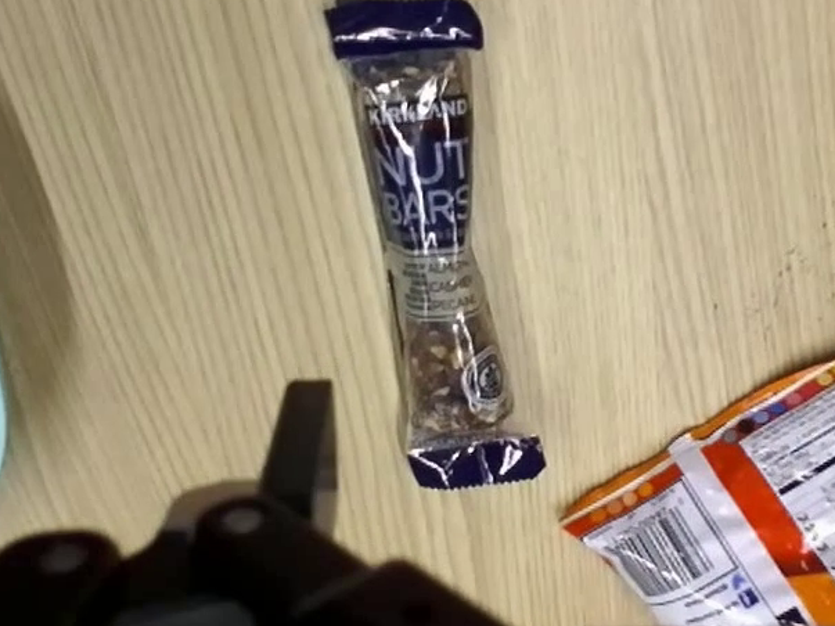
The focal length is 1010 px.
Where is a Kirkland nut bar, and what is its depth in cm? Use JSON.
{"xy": [405, 39], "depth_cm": 29.6}
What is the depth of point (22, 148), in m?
0.309
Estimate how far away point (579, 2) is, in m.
0.313
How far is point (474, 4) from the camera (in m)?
0.310
